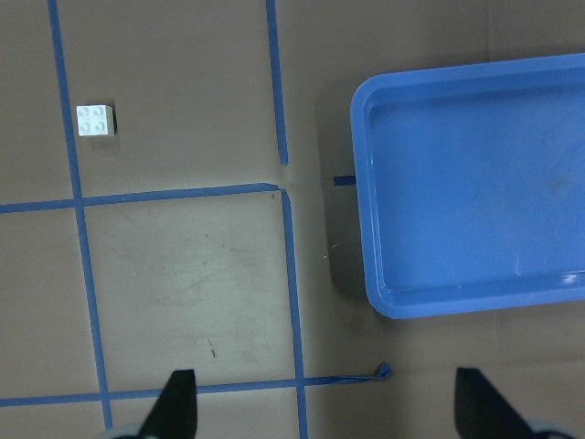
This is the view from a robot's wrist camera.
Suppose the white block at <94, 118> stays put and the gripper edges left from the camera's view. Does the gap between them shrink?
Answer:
yes
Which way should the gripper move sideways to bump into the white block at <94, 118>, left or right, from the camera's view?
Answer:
left
